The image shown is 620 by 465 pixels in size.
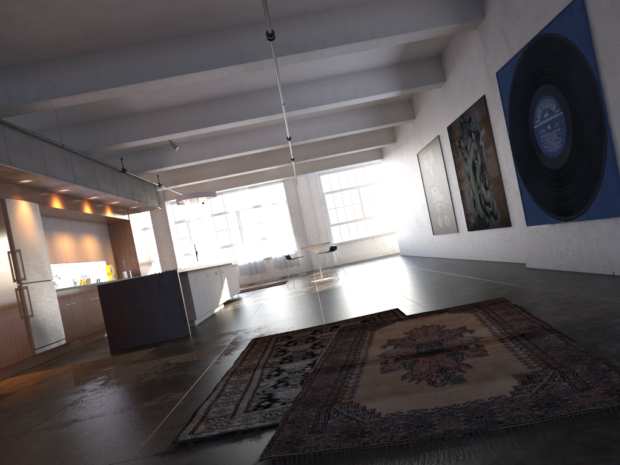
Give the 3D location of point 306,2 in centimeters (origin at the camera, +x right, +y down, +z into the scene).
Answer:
(-35, -309, 686)

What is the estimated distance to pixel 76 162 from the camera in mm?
9280

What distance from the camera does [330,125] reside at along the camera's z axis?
1301 centimetres

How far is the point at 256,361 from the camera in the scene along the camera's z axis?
4.56 metres

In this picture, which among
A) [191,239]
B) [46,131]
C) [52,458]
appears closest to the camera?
[52,458]

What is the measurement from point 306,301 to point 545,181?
4.38 meters

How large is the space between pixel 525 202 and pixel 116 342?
19.6 feet

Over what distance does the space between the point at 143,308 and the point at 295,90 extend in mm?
4933

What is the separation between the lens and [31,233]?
8.10 m

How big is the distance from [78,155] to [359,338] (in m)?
7.12

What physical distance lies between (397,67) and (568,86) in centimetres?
510

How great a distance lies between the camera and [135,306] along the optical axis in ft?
25.0

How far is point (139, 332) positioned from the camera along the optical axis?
761cm

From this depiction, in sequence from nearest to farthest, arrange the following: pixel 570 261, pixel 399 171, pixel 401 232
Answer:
1. pixel 570 261
2. pixel 399 171
3. pixel 401 232

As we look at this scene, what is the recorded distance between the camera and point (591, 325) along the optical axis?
140 inches

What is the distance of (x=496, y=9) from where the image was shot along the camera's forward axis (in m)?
6.86

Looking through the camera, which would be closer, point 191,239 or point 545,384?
point 545,384

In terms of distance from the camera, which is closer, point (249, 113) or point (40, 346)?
point (40, 346)

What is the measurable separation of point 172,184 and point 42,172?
7.78 meters

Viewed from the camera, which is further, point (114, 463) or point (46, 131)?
point (46, 131)

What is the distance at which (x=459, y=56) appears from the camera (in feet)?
30.2

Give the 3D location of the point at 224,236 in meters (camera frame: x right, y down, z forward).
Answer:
(-4.33, -0.31, 21.41)

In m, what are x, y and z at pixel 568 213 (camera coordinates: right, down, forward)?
(2.66, -0.35, 6.04)
